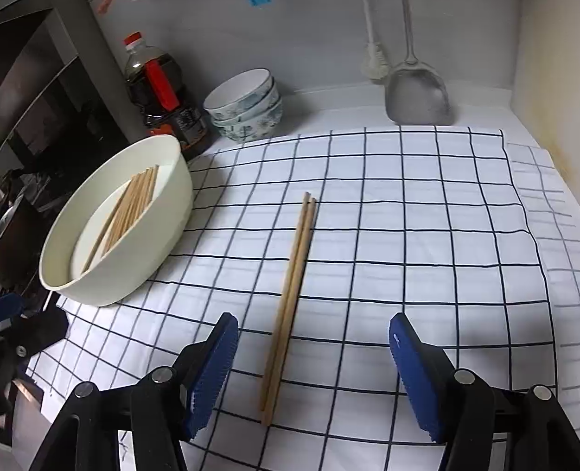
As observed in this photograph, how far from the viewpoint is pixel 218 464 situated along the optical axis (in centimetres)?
16.9

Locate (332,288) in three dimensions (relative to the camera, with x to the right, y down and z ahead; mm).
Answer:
(37, 47, 250)

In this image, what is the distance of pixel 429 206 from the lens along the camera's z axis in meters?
0.28

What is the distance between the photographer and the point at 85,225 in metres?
0.43

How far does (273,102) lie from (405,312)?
341 millimetres

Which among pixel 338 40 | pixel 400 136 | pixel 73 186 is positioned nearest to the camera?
pixel 400 136

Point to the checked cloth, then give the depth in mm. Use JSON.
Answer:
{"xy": [405, 238], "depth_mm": 260}

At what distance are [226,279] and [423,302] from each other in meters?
0.19

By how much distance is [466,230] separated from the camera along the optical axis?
0.791ft

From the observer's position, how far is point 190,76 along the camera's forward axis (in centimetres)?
45.7

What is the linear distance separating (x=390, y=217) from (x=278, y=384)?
193mm

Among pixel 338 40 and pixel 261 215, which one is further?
pixel 338 40

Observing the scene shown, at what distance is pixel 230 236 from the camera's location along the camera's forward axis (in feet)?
1.07

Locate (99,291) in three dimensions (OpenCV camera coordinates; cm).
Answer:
(-22.2, 6.0, 27.3)

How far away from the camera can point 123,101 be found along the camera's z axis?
0.46 meters

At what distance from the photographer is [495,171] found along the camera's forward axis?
274mm

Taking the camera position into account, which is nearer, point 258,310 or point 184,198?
point 258,310

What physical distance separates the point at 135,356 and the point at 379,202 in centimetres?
31.5
